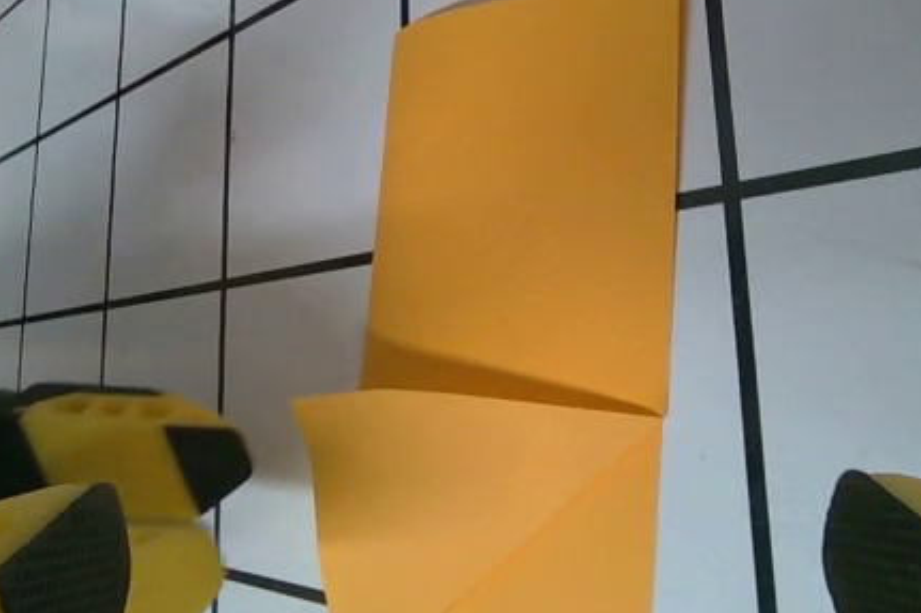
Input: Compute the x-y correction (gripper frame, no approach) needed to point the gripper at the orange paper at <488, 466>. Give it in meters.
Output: The gripper should go 0.006m to the right and 0.080m down.
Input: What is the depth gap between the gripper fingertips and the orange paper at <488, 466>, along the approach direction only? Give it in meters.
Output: I'd say 0.095m.
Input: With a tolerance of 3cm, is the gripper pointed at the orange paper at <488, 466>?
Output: nope
